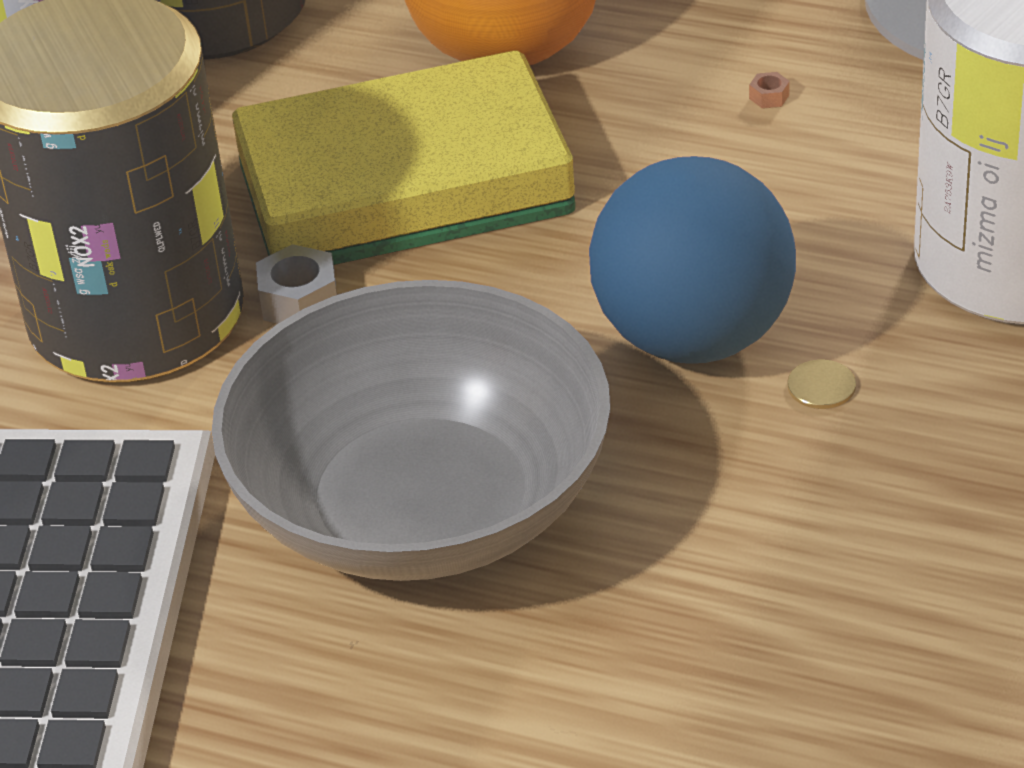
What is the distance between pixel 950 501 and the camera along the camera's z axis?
2.600 ft

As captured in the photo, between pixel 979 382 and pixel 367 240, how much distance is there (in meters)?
0.214

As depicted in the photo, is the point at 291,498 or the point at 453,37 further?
the point at 453,37

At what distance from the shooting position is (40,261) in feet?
2.706

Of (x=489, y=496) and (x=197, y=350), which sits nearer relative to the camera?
(x=489, y=496)

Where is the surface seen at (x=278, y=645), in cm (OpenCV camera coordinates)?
(-6.9, 7.7, 76.6)

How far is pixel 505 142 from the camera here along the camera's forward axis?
900 mm

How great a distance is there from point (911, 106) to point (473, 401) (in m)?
0.222

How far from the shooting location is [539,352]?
32.13 inches

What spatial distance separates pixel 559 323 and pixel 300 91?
0.697 feet

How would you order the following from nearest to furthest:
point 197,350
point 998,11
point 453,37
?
point 998,11
point 197,350
point 453,37

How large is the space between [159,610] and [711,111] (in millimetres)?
306

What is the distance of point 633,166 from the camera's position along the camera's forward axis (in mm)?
927

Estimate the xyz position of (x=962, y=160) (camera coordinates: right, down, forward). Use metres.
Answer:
(0.141, -0.070, 0.814)

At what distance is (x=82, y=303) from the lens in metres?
0.830

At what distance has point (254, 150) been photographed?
90.6cm

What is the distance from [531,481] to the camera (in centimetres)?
80.2

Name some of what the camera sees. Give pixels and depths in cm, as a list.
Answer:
- bowl (412,427): 82.7 cm
- ball (692,259): 80.1 cm
